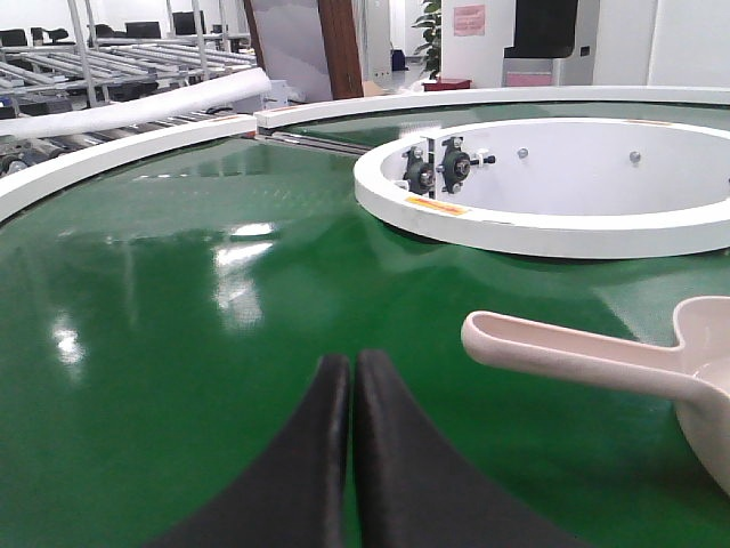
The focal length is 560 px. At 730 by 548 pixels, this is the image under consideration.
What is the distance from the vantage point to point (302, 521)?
63 mm

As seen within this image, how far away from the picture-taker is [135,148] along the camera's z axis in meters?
1.123

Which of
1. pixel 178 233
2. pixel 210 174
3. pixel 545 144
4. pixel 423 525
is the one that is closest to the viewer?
pixel 423 525

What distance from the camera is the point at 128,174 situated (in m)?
1.037

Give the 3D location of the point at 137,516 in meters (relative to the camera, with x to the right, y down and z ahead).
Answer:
(-0.114, 0.142, 0.304)

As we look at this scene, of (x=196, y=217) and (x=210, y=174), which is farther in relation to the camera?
(x=210, y=174)

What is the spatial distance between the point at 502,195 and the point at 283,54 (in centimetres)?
133.9

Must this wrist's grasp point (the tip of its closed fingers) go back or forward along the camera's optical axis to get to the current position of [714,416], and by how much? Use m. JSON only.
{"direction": "forward", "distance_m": 0.157}

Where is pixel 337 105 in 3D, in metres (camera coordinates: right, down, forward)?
(-0.038, -0.391, 1.512)

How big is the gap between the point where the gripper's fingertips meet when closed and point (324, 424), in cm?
3.2

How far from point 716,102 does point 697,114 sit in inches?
5.27

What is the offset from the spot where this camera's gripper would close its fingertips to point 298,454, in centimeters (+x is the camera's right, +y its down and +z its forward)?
(-0.8, -0.1, -4.1)

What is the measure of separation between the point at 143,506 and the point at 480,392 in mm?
221

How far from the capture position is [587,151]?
107.5 cm

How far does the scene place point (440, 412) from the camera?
37.1 centimetres

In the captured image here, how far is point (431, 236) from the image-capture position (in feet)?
2.098

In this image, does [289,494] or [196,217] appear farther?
[196,217]

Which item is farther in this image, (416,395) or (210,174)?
(210,174)

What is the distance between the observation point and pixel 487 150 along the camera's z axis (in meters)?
1.087

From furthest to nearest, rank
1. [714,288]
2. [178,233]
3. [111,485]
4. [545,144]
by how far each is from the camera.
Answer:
[545,144]
[178,233]
[714,288]
[111,485]

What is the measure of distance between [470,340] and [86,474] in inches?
9.33

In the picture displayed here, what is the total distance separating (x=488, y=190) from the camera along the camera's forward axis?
111.7 cm

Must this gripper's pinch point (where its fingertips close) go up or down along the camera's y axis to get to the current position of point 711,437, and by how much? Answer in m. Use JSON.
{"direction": "down", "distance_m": 0.064}

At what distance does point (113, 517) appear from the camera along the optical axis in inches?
11.95

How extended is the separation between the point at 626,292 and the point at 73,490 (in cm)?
45.4

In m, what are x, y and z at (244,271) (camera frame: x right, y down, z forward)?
(-0.113, 0.021, 0.600)

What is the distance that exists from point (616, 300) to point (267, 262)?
1.139 feet
